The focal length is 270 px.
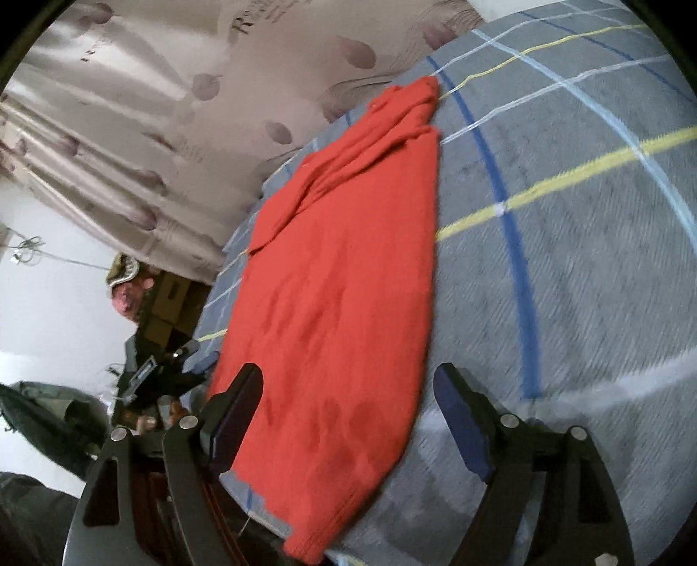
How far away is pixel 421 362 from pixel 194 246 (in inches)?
40.53

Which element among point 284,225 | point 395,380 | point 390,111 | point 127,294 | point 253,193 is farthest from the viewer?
point 127,294

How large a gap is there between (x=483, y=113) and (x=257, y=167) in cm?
62.2

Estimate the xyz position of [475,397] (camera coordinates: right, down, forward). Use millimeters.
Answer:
(44, 35, 80)

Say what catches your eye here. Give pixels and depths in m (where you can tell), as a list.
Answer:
- bed [587,261]
- red garment [343,270]: 0.209 m

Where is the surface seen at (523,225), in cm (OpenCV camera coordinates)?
(9.2, -3.6, 11.3)

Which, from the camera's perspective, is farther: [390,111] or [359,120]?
[359,120]

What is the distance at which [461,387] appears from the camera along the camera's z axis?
0.087 m

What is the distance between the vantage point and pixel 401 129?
0.757 ft

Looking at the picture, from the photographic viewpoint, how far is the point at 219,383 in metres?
0.323

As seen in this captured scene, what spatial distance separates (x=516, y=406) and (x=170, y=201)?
100.0 centimetres

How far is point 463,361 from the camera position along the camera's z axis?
0.367 ft

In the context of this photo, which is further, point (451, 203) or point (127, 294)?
point (127, 294)

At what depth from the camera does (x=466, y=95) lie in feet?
0.661

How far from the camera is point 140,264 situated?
3.395 feet

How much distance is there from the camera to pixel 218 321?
0.497 m

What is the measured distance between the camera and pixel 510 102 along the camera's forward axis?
0.488ft

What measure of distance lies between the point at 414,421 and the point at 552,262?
0.324ft
